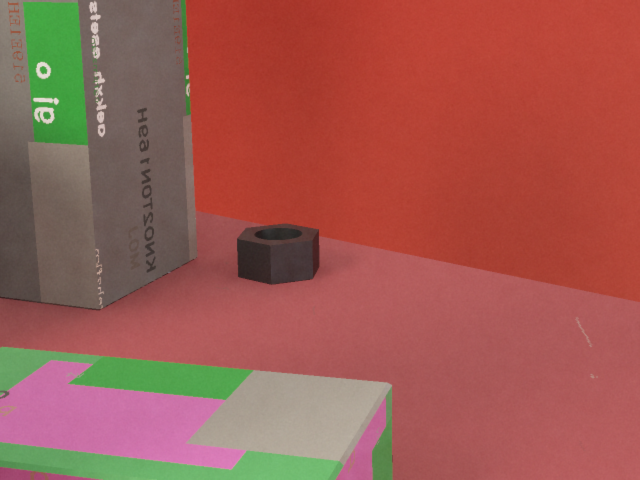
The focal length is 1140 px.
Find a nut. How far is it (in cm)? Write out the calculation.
Pixel: (278, 253)
Endpoints: (237, 255), (318, 252)
Span in the image = √((318 - 237)² + (255 - 252)²) = 81 px
Physical span ≈ 2.7 cm
Distance = focal length · physical span / span in the image = 1140 · 2.7 / 81 = 38.0 cm
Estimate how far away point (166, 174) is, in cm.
38.5
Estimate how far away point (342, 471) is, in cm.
19.3
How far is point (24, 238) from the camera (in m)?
0.36
